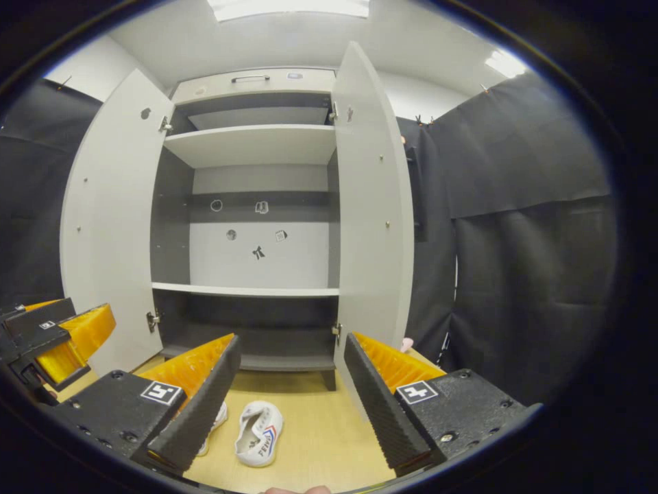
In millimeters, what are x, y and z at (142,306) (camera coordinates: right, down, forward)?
(-408, 153, 341)

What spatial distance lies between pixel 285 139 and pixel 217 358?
612mm

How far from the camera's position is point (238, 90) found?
43.4 cm

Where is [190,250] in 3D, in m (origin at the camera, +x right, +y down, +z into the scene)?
(-0.479, 0.013, 0.656)

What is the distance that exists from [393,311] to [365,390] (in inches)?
5.81

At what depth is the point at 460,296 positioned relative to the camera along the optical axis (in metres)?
1.03

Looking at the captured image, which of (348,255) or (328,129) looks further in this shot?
(328,129)

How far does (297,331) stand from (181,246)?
48.5cm

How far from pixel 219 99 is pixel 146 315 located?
2.327ft

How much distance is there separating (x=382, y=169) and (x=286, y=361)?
18.82 inches

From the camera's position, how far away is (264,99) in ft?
1.64

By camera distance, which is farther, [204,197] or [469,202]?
[469,202]

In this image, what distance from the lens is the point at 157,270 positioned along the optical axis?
0.43 metres

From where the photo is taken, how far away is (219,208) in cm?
67.8

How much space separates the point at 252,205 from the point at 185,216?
239mm

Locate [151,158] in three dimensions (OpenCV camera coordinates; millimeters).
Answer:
(-420, -261, 365)

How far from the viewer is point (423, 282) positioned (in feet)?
3.45

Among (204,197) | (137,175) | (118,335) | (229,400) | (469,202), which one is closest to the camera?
(118,335)

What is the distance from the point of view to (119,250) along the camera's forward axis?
0.923 feet

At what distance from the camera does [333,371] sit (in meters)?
0.46

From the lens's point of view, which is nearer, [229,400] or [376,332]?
[376,332]

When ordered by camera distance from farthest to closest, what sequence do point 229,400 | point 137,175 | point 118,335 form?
point 229,400 > point 137,175 > point 118,335

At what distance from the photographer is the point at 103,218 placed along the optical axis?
231 mm
